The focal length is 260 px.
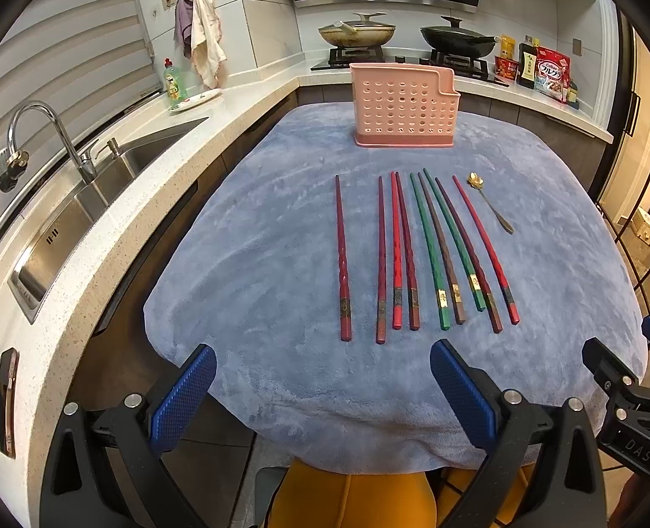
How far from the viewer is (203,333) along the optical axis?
23.0 centimetres

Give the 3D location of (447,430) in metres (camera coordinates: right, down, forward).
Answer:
(0.100, 0.134, 0.163)

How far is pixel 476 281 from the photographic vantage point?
0.230 metres

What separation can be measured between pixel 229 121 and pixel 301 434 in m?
0.548

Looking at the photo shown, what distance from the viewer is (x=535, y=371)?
165 millimetres

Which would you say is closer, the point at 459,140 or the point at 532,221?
the point at 532,221

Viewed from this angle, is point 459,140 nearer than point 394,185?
No

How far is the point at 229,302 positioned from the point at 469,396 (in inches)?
9.06

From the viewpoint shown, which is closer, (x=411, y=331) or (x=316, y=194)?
(x=411, y=331)

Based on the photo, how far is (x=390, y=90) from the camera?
33.8 cm

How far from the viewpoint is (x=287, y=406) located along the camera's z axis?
195 millimetres

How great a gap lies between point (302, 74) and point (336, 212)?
29.15 inches

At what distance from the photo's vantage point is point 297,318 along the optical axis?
23.2 cm

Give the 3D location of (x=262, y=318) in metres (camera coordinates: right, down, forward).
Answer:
(-0.058, 0.051, 0.235)

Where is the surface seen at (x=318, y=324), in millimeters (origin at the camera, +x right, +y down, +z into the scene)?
(-6, 53, 227)

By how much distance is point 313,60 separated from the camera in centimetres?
104.7

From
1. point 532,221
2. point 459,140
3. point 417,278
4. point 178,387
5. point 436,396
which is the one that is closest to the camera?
point 178,387

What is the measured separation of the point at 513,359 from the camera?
17.8cm

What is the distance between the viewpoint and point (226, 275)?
10.60 inches

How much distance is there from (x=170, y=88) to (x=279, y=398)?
3.722 ft

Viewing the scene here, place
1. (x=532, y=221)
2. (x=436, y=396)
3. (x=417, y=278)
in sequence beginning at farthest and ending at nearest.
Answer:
(x=532, y=221) > (x=417, y=278) > (x=436, y=396)

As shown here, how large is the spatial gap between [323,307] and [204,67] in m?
0.989

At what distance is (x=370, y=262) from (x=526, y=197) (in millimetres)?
292
